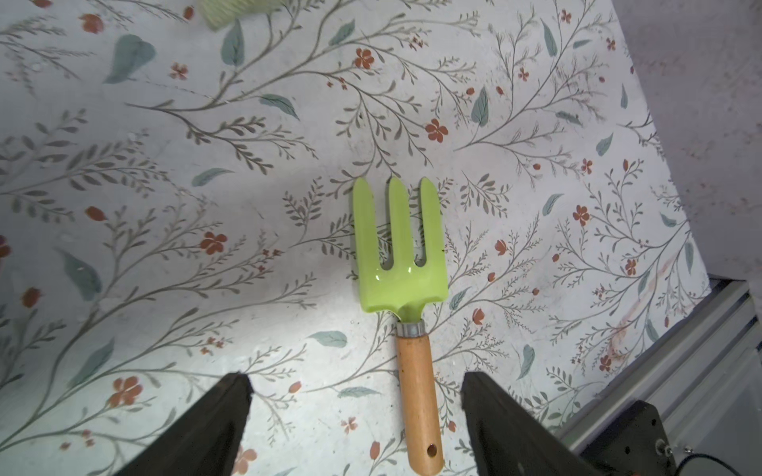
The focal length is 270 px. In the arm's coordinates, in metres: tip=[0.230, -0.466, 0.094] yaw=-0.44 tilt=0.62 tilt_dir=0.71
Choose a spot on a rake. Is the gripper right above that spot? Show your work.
Rake: at (401, 281)
Where the gripper would land: (327, 330)
Offset right in the image ≈ 0.050 m
Offset up in the image ≈ 0.029 m
Image right, in the arm's axes = (cos(yaw), sin(yaw)) = (cos(-0.44), sin(-0.44)) = (0.905, -0.426)
Image up, in the arm's axes = (-sin(yaw), cos(yaw)) = (0.426, 0.905)
Move = offset right × image right + offset up × image up = 0.050 × (0.905, -0.426) + 0.029 × (0.426, 0.905) = (0.058, 0.005) m
New position = tip + move = (0.230, -0.466) + (0.058, 0.005) = (0.288, -0.461) m
Distance to move = √(0.058² + 0.005²) = 0.058 m
Lined up (within 0.02 m)? 0.058 ≥ 0.02, so no
